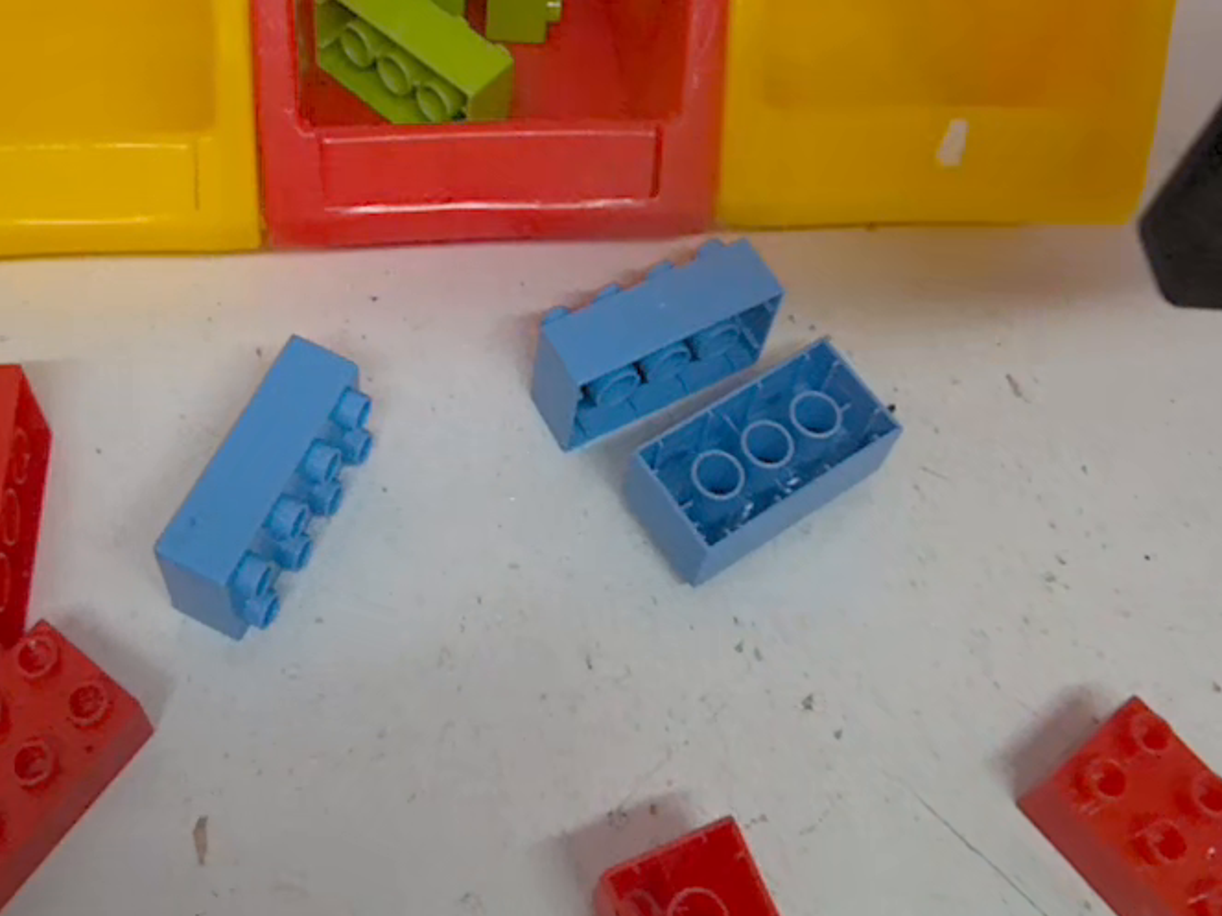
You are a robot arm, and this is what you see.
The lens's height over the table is twenty-nine centimetres.
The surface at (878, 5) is zero centimetres above the table.
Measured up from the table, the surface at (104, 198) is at four centimetres.
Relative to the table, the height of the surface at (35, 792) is two centimetres.
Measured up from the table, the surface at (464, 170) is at four centimetres.
